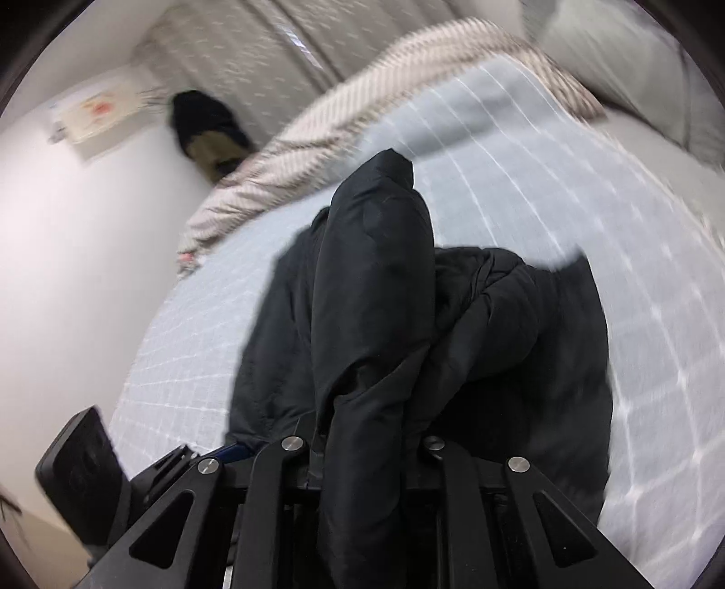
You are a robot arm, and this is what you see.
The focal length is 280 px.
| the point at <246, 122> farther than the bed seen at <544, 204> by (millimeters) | 1423 |
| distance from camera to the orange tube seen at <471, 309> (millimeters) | no orange tube visible |
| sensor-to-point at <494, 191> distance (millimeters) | 345 |
